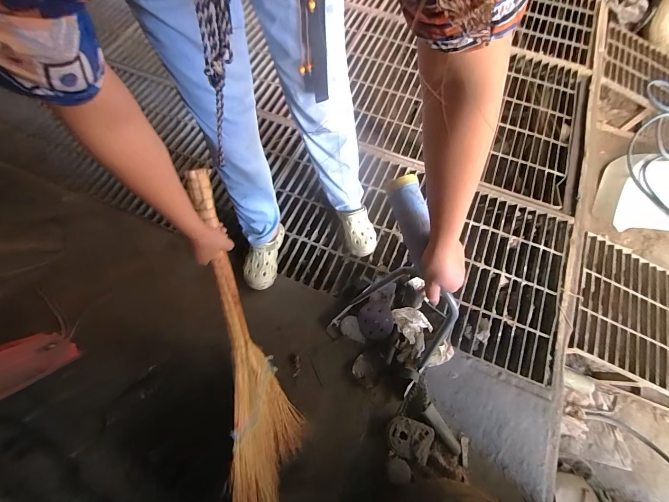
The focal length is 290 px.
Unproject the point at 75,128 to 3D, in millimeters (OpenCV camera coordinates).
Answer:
(-286, -135, 323)

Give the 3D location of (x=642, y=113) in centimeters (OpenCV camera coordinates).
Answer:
(164.5, -73.4, 156.8)

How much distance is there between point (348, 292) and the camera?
1024 mm

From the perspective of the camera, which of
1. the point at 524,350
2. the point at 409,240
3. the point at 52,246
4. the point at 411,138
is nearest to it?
the point at 409,240

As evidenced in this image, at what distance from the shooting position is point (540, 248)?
1.10m

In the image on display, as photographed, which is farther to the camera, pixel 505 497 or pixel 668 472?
pixel 668 472

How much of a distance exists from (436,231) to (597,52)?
1.92m

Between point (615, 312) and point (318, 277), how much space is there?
3.570 feet

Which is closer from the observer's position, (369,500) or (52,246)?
(369,500)

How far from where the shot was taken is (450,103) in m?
0.28

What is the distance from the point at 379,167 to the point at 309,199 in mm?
346

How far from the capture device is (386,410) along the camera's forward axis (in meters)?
0.86

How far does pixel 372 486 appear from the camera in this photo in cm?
77.2

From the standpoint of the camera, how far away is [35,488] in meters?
0.67

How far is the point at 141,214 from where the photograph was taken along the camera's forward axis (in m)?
1.14

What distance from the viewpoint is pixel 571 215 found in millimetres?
1183

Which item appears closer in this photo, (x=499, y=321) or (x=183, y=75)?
(x=183, y=75)

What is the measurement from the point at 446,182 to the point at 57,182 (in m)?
1.59

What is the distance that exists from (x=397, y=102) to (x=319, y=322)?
1.10m

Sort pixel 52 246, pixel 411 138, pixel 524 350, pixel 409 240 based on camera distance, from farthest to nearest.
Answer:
1. pixel 411 138
2. pixel 52 246
3. pixel 524 350
4. pixel 409 240

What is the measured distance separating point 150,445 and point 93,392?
227mm

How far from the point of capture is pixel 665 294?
1.12m

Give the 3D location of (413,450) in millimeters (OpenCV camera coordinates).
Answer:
(213, 535, 784)
